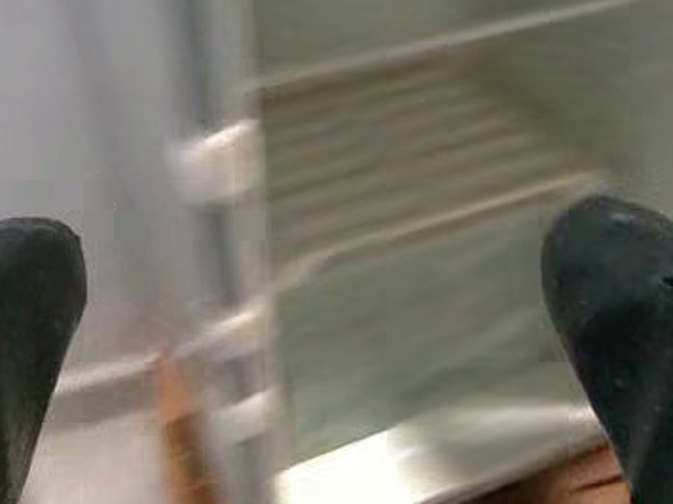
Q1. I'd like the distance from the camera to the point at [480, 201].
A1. Roughly 64.1 centimeters from the viewpoint.

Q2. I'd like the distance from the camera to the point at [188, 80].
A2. Roughly 36.8 centimeters from the viewpoint.

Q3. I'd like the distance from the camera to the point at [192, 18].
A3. Roughly 35.0 centimeters from the viewpoint.

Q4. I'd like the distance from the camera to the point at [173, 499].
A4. Roughly 94.1 centimeters from the viewpoint.

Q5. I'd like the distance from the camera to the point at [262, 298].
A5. Roughly 47.7 centimeters from the viewpoint.

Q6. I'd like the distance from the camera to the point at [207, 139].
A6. Roughly 39.2 centimeters from the viewpoint.

